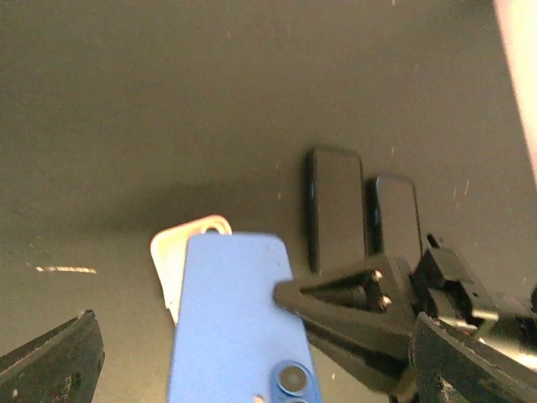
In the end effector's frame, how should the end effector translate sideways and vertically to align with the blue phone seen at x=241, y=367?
Left: 0.007m, down: 0.069m

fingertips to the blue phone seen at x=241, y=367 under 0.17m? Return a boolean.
True

